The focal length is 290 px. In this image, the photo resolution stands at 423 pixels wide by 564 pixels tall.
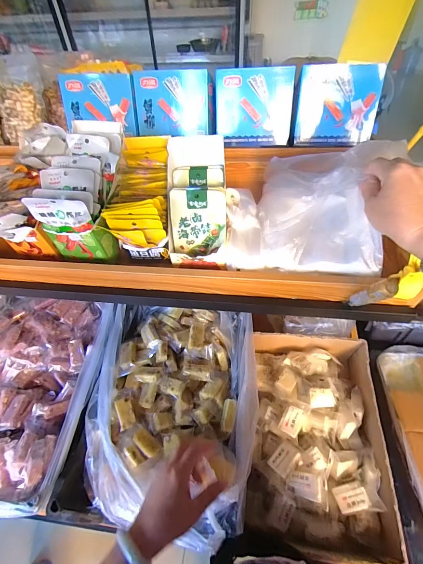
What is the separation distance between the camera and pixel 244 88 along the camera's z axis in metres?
0.62

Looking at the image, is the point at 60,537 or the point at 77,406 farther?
the point at 60,537

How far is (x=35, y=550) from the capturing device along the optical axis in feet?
3.63

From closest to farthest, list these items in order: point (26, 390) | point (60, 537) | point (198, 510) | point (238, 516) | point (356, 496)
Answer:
1. point (198, 510)
2. point (238, 516)
3. point (356, 496)
4. point (26, 390)
5. point (60, 537)

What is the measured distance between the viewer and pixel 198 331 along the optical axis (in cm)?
72.5

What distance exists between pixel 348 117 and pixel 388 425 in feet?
2.28

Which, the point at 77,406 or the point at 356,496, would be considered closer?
the point at 356,496

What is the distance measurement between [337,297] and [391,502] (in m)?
0.41

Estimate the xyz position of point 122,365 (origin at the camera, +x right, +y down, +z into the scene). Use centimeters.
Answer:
(-21.8, 20.5, 70.6)

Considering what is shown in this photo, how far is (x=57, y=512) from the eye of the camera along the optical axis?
0.52 m

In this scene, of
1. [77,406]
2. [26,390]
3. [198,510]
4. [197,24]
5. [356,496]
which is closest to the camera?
[198,510]

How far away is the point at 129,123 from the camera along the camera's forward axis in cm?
68.2

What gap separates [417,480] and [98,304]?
818mm

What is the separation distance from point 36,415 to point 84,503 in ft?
0.69

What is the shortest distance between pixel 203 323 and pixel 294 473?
37.8 centimetres

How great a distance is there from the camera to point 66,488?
1.883 feet

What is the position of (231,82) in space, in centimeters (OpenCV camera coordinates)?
(4.4, -42.6, 61.6)

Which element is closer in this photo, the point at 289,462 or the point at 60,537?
the point at 289,462

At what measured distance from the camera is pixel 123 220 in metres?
0.45

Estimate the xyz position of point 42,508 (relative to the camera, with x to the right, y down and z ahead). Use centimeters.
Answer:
(-31.5, 42.2, 53.7)

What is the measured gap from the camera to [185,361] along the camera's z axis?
27.72 inches

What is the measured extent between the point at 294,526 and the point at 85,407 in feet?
1.66

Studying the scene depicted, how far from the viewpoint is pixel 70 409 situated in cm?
63.7
